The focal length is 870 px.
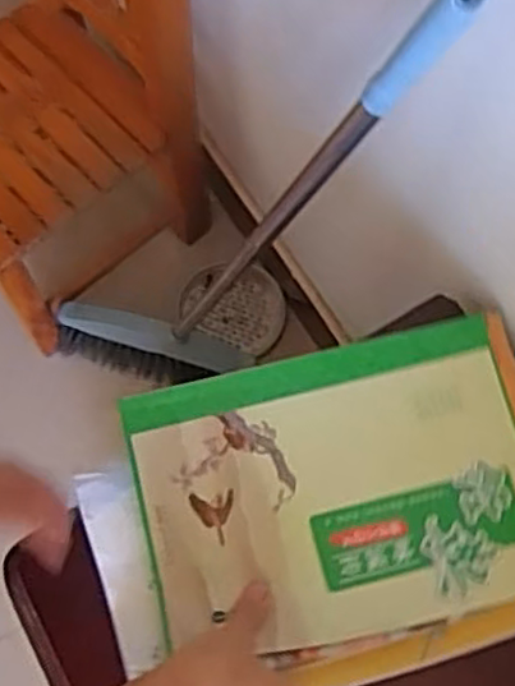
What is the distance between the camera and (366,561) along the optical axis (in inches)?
22.64

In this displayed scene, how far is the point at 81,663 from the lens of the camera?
1.900 ft

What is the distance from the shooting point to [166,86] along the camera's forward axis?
36.26 inches

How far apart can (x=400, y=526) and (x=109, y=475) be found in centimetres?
20.0

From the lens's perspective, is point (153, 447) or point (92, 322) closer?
point (153, 447)

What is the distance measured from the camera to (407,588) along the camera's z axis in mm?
567

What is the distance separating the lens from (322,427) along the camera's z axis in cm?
60.2

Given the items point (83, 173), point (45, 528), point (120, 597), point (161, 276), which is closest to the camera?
point (45, 528)

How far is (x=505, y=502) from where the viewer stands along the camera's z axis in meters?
0.59

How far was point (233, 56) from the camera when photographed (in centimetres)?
90.4

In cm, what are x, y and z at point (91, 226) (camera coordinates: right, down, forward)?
(-22.8, -16.0, 118.3)

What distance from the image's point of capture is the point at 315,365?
605 mm

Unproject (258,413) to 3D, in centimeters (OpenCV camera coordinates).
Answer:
(0.1, 4.8, 60.0)

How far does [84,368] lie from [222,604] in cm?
80.2

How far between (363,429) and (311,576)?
0.10 m

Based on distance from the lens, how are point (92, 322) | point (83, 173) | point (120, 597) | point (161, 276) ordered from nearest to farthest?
point (120, 597), point (83, 173), point (92, 322), point (161, 276)

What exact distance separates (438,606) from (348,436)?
122 mm

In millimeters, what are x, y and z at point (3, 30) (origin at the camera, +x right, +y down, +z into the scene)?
(-299, -368, 1000)

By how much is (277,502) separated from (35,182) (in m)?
0.52

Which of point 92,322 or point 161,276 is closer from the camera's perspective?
point 92,322

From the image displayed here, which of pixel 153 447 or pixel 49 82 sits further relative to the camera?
pixel 49 82

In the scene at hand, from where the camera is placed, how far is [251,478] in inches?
23.36

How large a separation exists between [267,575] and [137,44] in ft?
1.94
